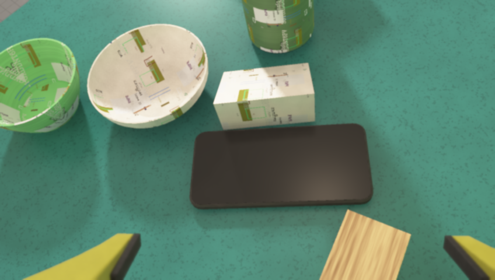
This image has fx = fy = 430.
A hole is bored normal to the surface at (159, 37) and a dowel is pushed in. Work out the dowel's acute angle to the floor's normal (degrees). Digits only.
60
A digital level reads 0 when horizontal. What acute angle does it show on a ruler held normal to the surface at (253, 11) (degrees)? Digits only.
0
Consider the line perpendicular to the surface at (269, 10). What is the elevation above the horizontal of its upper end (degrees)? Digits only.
0
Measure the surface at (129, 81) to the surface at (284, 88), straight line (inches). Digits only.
6.4
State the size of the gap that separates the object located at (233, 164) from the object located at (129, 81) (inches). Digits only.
0.9
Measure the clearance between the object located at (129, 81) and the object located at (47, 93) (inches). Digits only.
0.4
